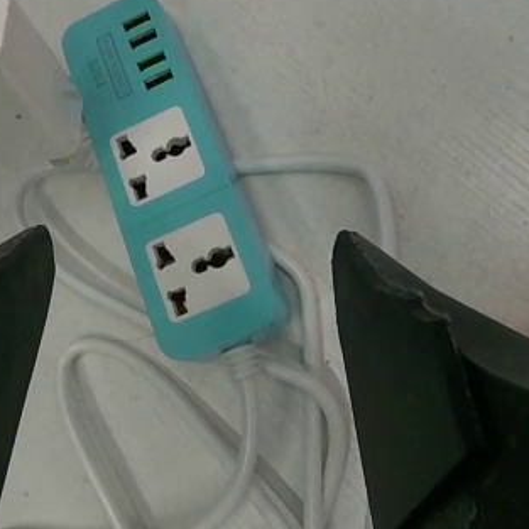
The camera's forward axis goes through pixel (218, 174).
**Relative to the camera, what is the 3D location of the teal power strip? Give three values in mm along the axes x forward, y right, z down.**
257, -8, 29

